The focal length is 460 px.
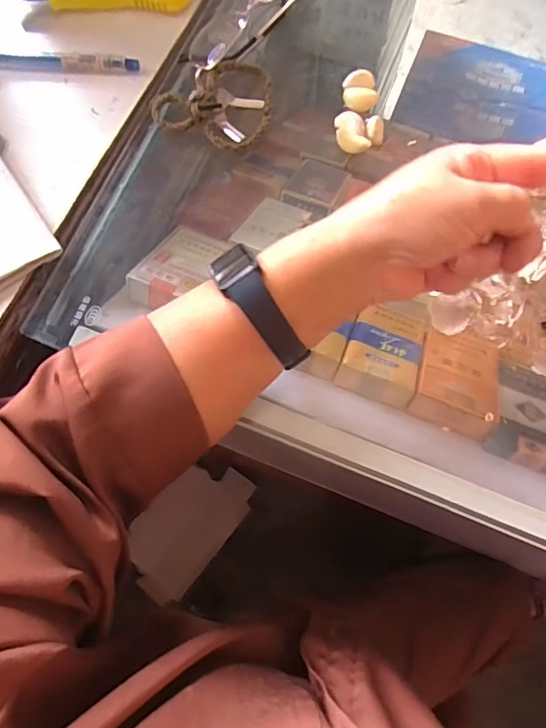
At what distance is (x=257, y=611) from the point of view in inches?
40.46

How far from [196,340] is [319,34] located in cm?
58.0

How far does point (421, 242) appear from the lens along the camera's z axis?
0.759 feet

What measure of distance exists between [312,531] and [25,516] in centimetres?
95.5

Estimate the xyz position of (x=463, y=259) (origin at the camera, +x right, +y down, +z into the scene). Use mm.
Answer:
(103, -56, 258)

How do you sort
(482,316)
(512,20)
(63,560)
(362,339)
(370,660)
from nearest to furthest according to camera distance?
(63,560)
(370,660)
(482,316)
(362,339)
(512,20)

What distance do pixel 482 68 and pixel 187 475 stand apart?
3.254 ft

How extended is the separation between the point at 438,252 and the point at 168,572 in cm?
103.8

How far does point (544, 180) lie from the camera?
262mm

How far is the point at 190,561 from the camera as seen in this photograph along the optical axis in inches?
42.05

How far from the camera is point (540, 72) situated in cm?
82.9

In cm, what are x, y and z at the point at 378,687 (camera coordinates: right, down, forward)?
(6.0, 18.6, 25.8)

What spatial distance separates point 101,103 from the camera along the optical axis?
14.44 inches

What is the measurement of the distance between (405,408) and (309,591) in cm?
86.6

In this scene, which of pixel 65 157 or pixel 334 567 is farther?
pixel 334 567

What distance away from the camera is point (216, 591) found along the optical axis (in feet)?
3.405

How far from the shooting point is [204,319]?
0.781ft

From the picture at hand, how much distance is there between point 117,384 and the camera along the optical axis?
0.232 metres

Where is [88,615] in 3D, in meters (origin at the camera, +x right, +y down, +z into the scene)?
(-0.090, 0.123, 0.218)

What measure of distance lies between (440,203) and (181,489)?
100.4 cm

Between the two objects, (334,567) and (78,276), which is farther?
(334,567)

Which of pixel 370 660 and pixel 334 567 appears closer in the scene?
pixel 370 660

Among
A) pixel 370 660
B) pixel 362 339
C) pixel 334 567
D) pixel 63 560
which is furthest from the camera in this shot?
pixel 334 567
